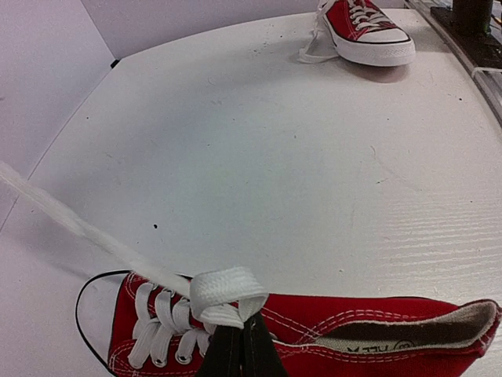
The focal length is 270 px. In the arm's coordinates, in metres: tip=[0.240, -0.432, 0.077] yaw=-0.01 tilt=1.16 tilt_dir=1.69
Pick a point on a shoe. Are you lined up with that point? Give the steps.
Shoe: at (413, 337)
Spot straight below the gripper: (245, 318)
Offset right in the image ≈ 0.066 m
Offset up in the image ≈ -0.016 m
Image right, in the arm's axes = (cos(yaw), sin(yaw)) = (cos(-0.01), sin(-0.01)) = (1.000, -0.010)
Image up, in the arm's axes = (-sin(yaw), cos(yaw)) = (0.010, 1.000)
Move = offset right × image right + offset up × image up = 0.066 × (1.000, -0.010) + (-0.016) × (0.010, 1.000) = (0.066, -0.017) m
Goal = tip + move = (0.240, -0.432) + (0.066, -0.017) = (0.306, -0.449) m
Distance to move = √(0.066² + (-0.017)²) = 0.068 m
Lined up (within 0.02 m)? 0.068 ≥ 0.02, so no
